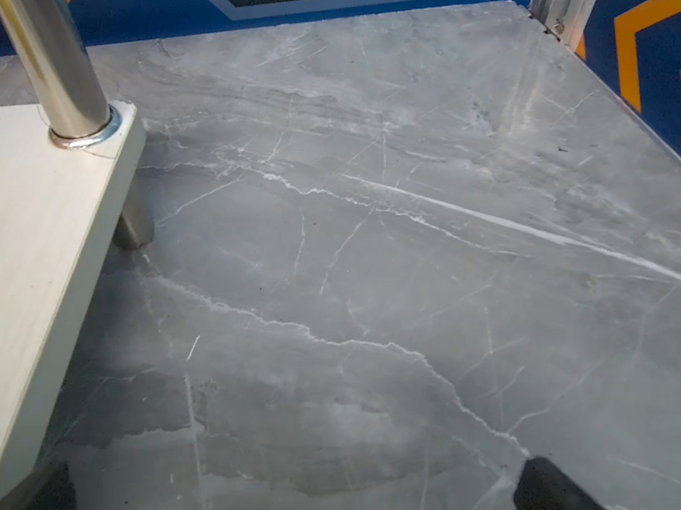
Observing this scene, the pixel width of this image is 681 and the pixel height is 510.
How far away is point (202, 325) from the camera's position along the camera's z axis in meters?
0.201

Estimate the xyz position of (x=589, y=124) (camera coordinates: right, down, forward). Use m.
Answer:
(0.158, -0.079, 0.295)

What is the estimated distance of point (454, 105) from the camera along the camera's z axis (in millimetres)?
308

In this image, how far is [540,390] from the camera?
0.617 ft

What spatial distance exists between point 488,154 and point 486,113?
0.138 feet

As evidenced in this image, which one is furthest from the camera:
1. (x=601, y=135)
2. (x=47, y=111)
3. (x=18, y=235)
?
(x=601, y=135)

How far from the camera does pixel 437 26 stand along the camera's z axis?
0.377m

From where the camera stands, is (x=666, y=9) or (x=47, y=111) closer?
(x=47, y=111)

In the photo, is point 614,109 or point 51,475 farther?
point 614,109

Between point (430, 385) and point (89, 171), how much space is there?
6.31 inches

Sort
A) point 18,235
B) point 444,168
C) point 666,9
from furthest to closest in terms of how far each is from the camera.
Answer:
point 666,9 → point 444,168 → point 18,235

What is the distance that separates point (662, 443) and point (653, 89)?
0.974ft

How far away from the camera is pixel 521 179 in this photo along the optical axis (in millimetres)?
263

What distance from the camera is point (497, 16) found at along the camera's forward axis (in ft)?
1.271

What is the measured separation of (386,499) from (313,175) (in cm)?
16.5

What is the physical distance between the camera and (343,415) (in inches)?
7.04

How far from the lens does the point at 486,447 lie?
0.174m

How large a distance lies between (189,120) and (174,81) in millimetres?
55

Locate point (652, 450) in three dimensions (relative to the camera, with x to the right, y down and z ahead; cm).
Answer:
(11.3, 6.6, 17.6)

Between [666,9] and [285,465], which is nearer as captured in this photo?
[285,465]

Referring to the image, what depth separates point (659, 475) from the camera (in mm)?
171

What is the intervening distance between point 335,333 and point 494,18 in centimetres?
32.1

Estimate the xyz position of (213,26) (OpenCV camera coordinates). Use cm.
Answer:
(-12.3, -20.7, 40.3)
